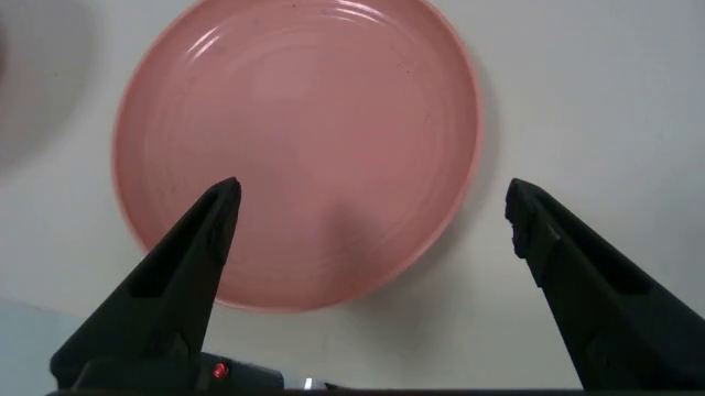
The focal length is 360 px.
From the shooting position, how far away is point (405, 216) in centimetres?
15.5

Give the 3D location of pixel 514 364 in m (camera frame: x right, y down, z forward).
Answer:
(0.066, 0.066, 0.142)

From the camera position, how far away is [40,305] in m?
0.180

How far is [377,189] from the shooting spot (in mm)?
167

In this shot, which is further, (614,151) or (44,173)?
(44,173)

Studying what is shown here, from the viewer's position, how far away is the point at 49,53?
0.218 metres

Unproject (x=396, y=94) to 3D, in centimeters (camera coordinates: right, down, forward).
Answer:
(2.2, -5.1, 17.1)

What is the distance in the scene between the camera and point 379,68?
0.174 m

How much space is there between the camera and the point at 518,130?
16.4 centimetres

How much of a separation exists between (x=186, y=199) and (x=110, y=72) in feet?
0.326

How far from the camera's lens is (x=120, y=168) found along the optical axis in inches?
6.78

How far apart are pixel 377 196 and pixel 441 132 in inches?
1.58

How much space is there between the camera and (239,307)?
147 mm

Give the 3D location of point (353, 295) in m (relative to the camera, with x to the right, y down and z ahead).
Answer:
(0.001, 0.038, 0.142)

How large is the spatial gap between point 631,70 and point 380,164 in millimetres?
124

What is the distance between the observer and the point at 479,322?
0.148 metres

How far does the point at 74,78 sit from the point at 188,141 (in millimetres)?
93

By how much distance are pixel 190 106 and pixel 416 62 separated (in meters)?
0.119

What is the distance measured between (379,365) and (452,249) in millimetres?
58
